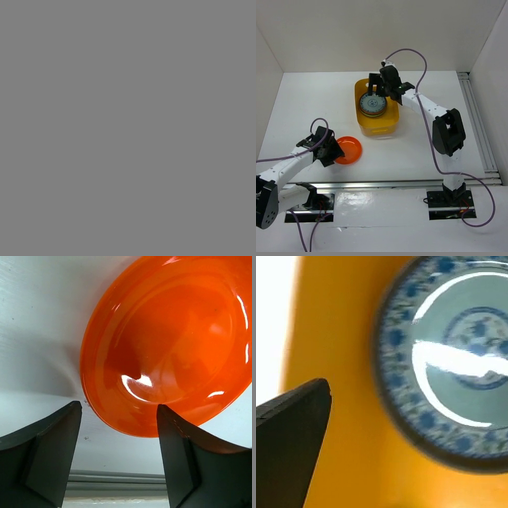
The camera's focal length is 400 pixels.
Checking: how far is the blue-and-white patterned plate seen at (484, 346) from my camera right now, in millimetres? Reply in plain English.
It's about 248 mm away.
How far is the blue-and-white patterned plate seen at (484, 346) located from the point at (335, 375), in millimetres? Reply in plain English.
They're about 98 mm apart.
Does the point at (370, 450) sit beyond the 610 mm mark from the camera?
No.
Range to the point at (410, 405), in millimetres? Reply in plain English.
Its depth is about 270 mm.
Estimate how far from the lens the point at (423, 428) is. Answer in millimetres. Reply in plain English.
Roughly 265 mm from the viewpoint.
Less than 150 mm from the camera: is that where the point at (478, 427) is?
No.
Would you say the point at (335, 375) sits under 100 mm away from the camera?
No.
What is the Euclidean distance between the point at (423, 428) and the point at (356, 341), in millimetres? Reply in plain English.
About 74 mm.
